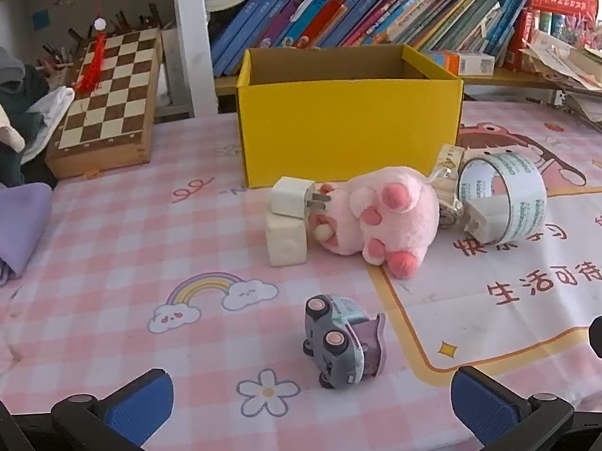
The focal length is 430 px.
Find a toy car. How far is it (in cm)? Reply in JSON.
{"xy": [341, 351], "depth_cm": 24.4}
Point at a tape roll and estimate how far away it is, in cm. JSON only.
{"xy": [505, 199], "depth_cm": 32.8}
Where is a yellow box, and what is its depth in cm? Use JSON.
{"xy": [350, 124], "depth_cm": 42.6}
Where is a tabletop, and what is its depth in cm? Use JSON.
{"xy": [94, 273], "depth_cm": 36.2}
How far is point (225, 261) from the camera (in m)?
0.369
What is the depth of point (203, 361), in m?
0.286
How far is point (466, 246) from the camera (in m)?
0.376
